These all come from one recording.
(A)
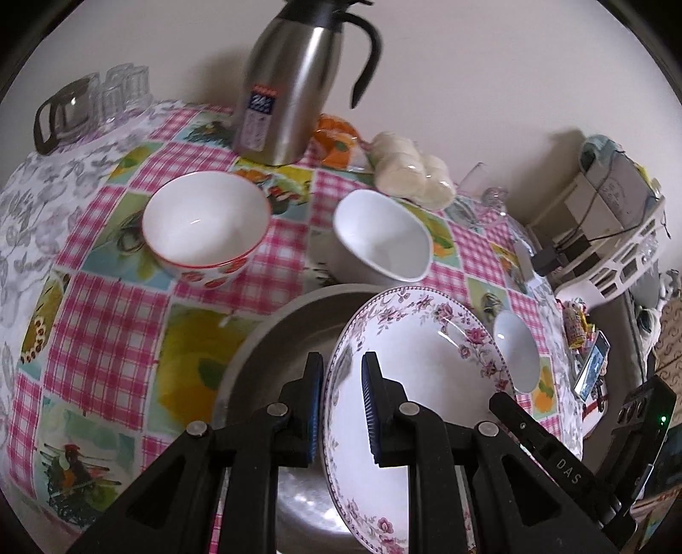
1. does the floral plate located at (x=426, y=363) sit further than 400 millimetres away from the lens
No
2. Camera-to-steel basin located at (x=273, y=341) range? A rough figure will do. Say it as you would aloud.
One hundred fifty-eight millimetres
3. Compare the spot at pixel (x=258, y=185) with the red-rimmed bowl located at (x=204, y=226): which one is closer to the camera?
The red-rimmed bowl located at (x=204, y=226)
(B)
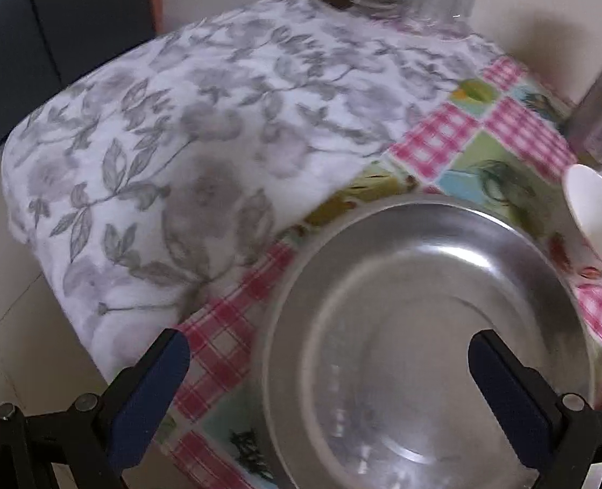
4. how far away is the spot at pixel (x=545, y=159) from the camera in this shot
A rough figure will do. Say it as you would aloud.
Two hundred eighty-nine millimetres
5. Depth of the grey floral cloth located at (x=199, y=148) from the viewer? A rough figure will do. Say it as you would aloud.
Two hundred fifty-four millimetres
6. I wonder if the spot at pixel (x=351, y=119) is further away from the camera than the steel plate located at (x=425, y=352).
Yes
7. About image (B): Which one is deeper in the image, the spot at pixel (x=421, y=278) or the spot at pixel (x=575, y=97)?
The spot at pixel (x=575, y=97)
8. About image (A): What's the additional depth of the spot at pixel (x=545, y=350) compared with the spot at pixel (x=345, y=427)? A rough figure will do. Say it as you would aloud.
Two hundred sixty-five millimetres
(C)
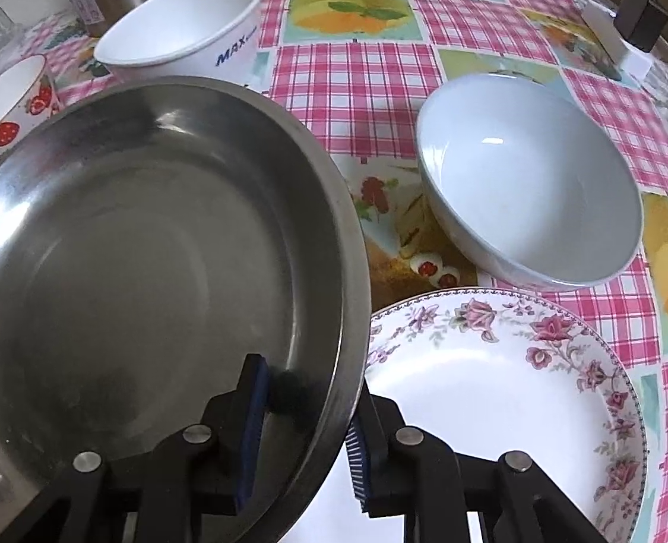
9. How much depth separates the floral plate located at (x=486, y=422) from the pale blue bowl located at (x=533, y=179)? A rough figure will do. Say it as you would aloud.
Thirty-four millimetres
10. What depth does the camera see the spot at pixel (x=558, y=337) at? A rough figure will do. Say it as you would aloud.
One hundred thirty-six millimetres
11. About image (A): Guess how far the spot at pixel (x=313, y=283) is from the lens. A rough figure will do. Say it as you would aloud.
Two hundred sixty-five millimetres
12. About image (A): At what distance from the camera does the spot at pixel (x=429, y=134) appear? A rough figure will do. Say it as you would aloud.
Four hundred seventy-three millimetres
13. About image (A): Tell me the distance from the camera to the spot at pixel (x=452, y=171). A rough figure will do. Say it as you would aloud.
Five hundred fifty millimetres
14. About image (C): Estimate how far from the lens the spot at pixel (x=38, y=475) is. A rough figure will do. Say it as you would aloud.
One hundred millimetres
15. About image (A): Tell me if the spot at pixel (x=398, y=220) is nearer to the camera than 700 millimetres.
Yes
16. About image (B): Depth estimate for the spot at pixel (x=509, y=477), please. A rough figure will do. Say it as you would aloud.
One hundred forty-five millimetres
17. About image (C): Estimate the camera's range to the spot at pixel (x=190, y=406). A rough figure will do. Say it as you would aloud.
One hundred twenty-three millimetres
